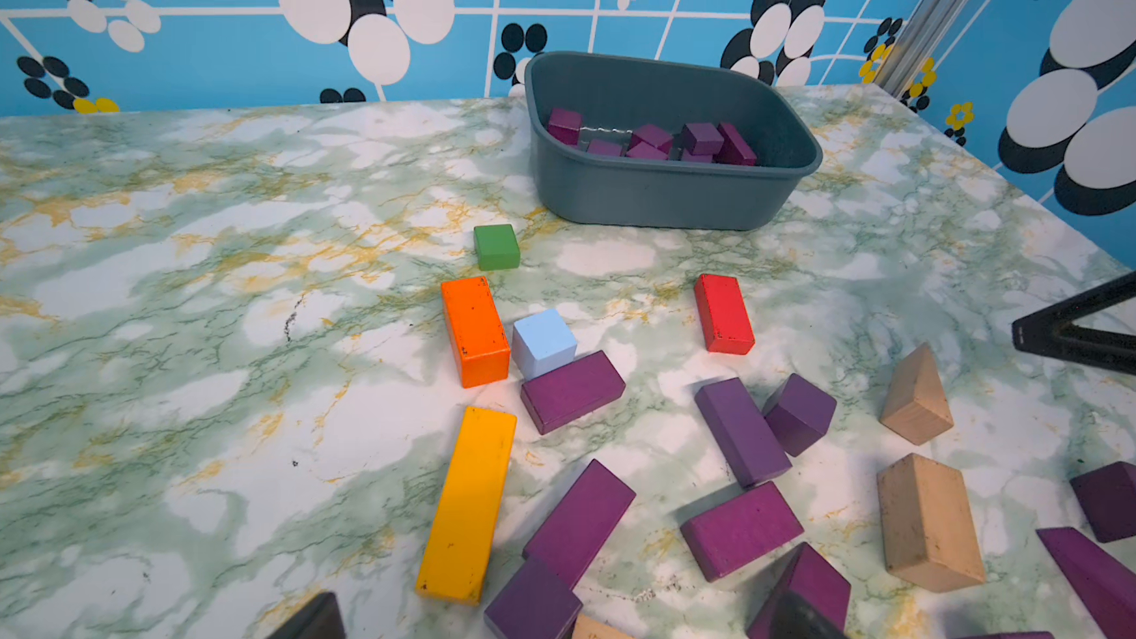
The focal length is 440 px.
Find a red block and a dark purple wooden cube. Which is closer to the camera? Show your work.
Red block: pixel (719, 299), depth: about 32.5 cm
Dark purple wooden cube: pixel (797, 411), depth: about 25.9 cm
Compare the depths: 25.9 < 32.5
Closer: dark purple wooden cube
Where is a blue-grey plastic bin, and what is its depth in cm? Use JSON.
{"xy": [624, 93], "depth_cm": 42.7}
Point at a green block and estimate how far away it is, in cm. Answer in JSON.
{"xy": [494, 237], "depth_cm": 32.9}
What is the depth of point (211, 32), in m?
0.36
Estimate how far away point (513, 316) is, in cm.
31.0
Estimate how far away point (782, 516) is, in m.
0.24
